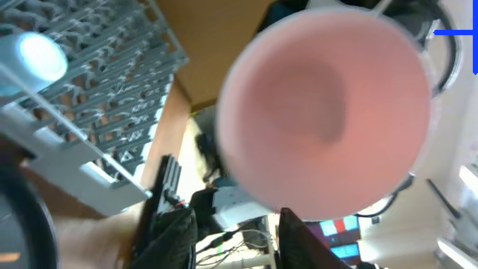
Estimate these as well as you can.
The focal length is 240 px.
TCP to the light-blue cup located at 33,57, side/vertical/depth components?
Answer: left by 0.230 meters, up by 0.031 meters and forward by 0.208 meters
